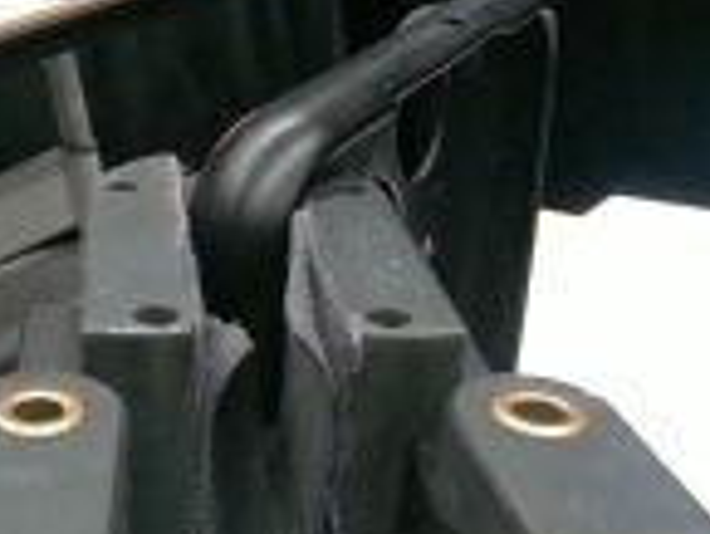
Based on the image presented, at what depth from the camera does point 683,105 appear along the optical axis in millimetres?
1500

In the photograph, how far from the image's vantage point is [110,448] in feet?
0.23

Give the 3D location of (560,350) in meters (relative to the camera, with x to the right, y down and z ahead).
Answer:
(0.105, 0.045, 0.592)

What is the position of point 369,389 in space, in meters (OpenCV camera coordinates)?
(0.001, 0.010, 0.086)

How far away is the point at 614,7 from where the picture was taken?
1527mm

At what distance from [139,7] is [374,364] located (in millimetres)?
1290

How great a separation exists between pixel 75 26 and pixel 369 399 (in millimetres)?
1239

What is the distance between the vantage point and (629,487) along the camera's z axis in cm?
7.3

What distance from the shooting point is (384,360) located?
0.281 feet

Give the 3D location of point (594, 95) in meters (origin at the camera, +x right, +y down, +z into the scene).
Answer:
(0.329, -0.242, 1.599)

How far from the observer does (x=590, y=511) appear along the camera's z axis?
0.230ft

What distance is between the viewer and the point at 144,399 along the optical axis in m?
0.08

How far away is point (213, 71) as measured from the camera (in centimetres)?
265.9

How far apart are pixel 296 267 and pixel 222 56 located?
8.650 ft

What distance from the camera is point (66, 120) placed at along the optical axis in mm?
1848
